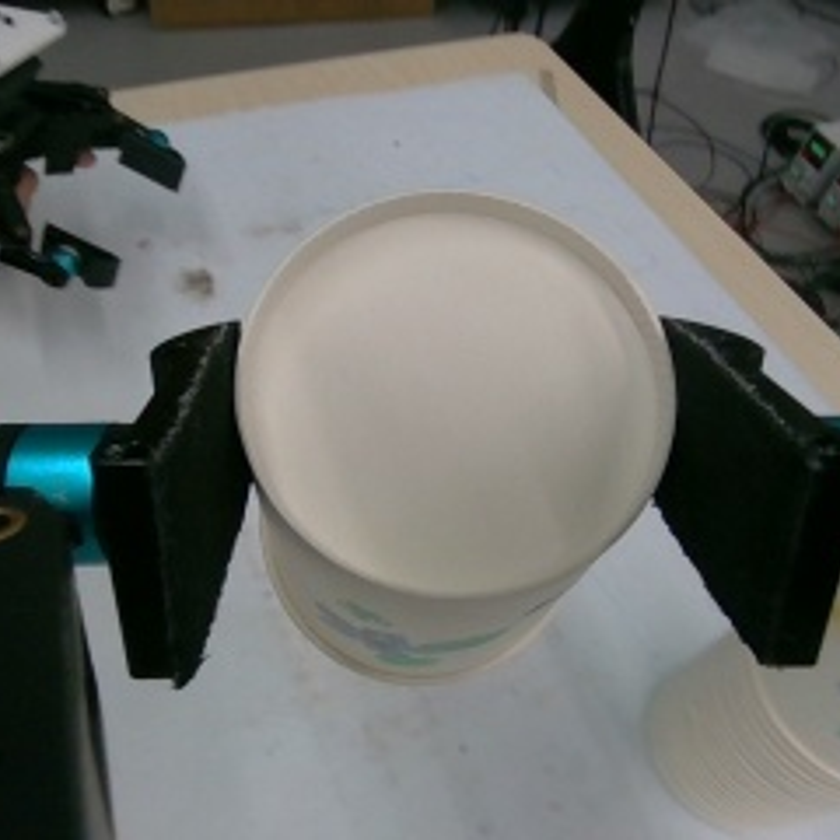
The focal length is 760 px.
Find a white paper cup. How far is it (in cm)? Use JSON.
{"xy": [456, 397], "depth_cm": 9.8}
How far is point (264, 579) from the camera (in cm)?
36.9
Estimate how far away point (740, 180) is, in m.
1.80
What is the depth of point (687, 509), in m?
0.10
